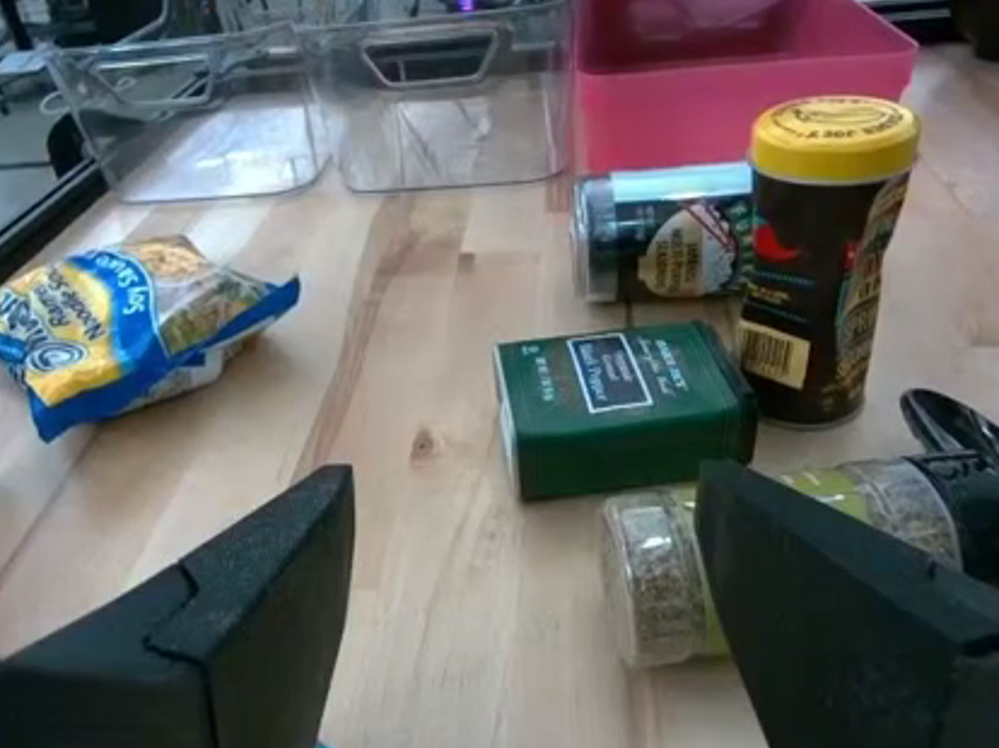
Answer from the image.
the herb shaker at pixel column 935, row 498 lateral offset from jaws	0.111 meters right.
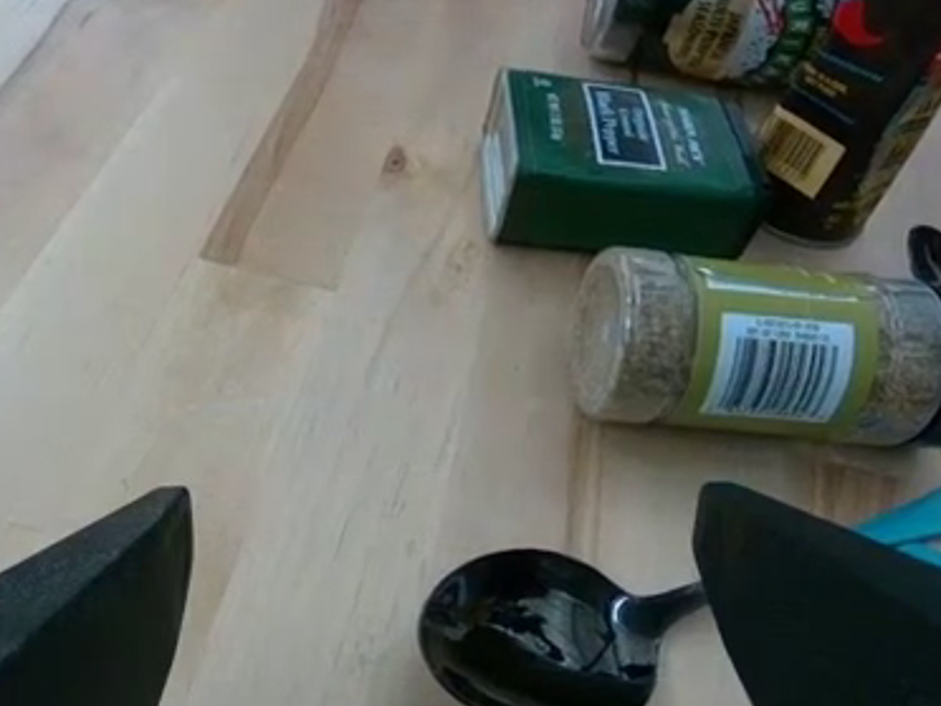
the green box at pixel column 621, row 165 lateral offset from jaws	0.064 meters right.
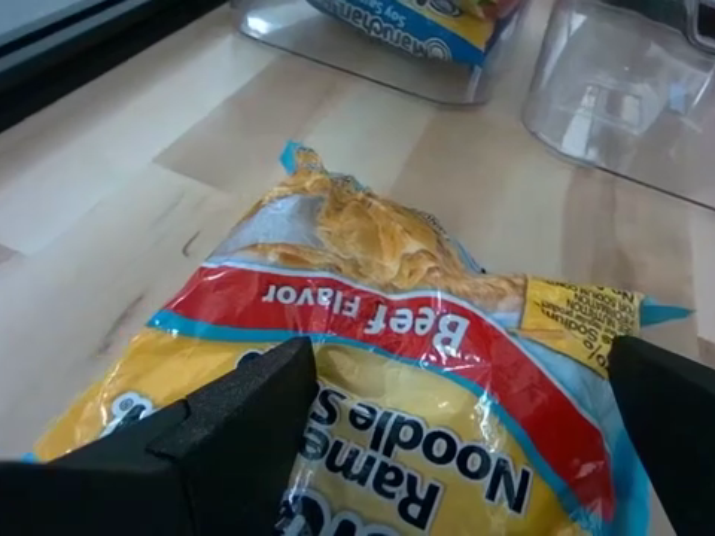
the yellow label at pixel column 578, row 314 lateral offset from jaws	0.028 meters right.
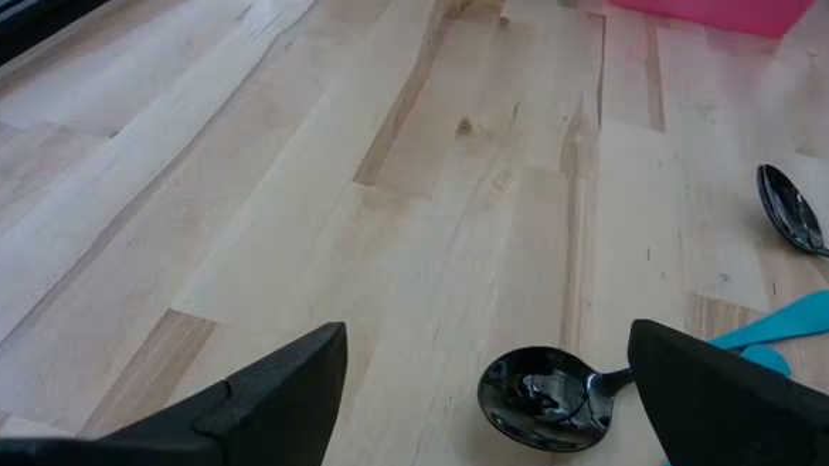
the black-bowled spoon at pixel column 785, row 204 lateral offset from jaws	0.172 meters right.
